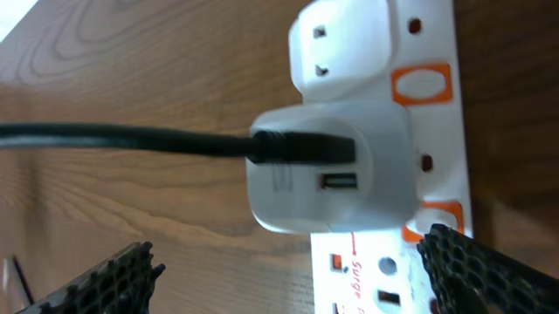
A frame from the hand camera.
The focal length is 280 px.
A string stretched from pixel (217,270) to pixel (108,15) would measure 30.4 cm.
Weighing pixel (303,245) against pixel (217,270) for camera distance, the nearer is pixel (303,245).
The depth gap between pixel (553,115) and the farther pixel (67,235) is 27.0 cm.
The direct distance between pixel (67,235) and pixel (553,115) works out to 48.5 cm.
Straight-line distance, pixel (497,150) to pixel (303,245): 10.6 cm.
